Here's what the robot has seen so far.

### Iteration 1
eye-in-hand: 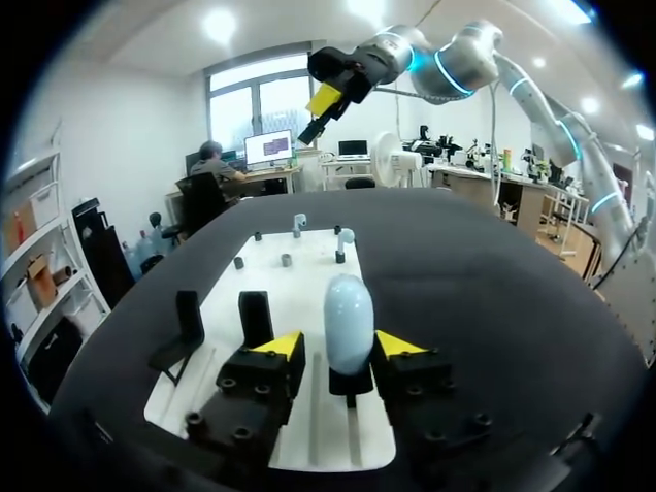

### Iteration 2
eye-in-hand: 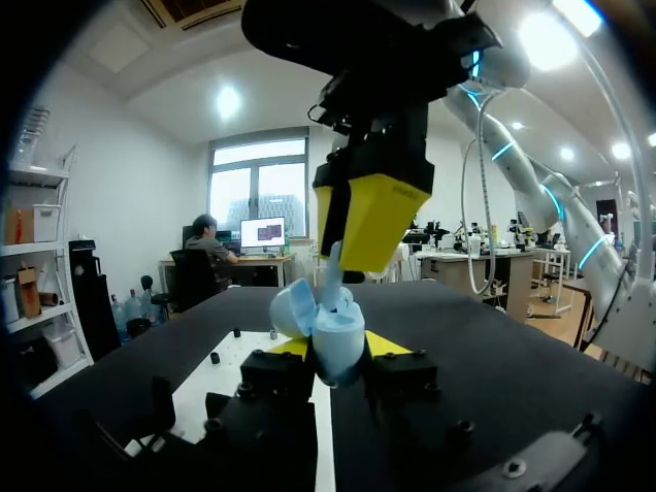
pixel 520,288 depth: 48.7 inches
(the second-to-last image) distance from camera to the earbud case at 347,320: 3.6 inches
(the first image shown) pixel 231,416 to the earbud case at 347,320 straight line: 2.5 inches
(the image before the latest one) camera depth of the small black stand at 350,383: 3.3 inches
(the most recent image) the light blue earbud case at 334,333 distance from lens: 3.4 inches
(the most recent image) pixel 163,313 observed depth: 67.8 inches
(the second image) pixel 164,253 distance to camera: 84.3 inches
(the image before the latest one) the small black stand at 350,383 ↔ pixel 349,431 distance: 1.2 inches
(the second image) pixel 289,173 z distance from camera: 115.1 inches
